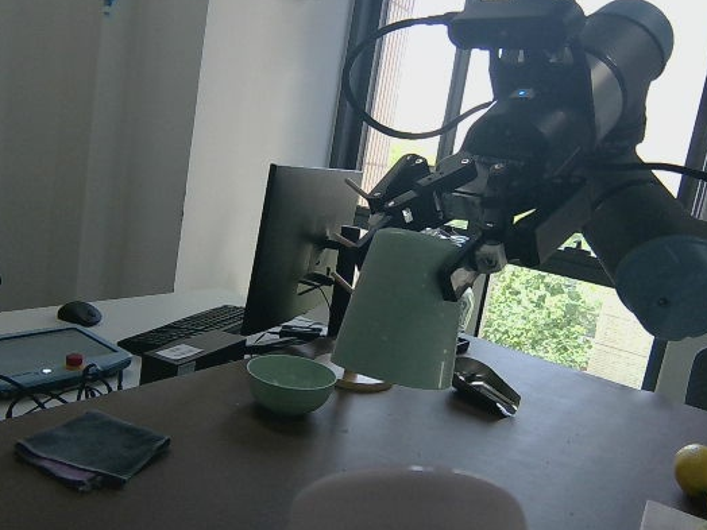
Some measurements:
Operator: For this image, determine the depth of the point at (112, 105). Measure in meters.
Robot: roughly 2.616 m
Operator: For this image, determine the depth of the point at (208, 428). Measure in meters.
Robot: roughly 0.829 m
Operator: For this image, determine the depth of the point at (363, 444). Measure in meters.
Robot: roughly 0.858 m
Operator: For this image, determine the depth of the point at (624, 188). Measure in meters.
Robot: roughly 0.477 m
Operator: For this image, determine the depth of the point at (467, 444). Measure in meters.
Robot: roughly 0.911 m
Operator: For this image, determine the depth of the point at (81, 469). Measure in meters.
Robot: roughly 0.673 m
